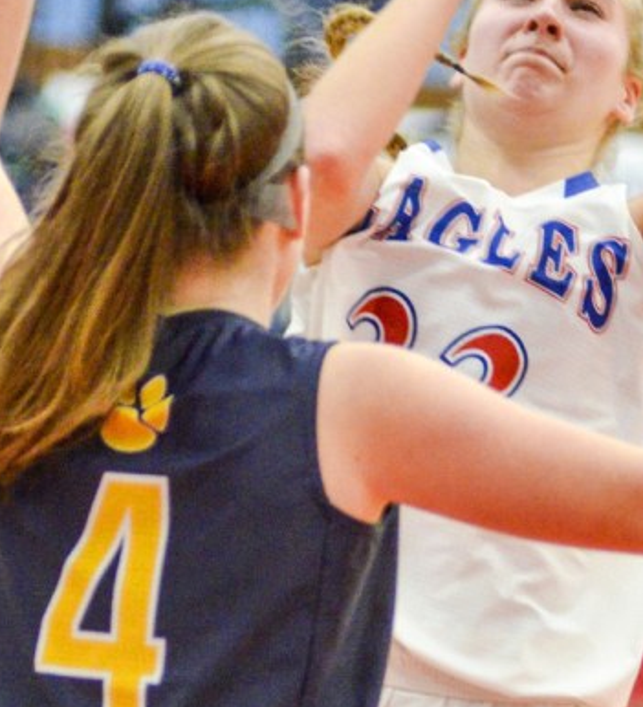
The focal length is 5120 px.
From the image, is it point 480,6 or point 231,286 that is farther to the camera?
point 480,6

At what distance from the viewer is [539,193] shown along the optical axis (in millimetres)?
7450

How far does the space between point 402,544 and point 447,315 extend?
33cm

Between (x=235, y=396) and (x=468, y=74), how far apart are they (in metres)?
2.17

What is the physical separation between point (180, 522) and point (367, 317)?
224cm

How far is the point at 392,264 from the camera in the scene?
7.34 metres

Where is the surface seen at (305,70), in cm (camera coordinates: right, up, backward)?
(-2, 43, -771)

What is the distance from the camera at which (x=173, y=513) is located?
516 cm

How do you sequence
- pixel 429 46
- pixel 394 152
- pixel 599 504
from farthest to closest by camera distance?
pixel 394 152, pixel 429 46, pixel 599 504

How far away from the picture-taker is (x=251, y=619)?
5.11 metres

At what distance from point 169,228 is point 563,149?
7.73 feet

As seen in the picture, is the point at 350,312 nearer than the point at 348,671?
No

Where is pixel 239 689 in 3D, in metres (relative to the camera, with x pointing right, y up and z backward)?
(-0.08, -0.34, -5.11)

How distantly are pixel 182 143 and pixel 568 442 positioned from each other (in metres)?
0.59

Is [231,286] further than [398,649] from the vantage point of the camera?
No

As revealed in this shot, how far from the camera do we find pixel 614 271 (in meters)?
7.27

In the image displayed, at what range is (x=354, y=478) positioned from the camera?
512 centimetres

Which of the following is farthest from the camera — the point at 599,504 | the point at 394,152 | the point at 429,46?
the point at 394,152

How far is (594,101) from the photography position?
7507 mm

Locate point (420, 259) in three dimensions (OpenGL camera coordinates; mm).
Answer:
(141, 135, -7312)

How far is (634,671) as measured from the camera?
731cm

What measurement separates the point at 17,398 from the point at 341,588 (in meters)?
0.40

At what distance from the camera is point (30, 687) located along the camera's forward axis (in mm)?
5226
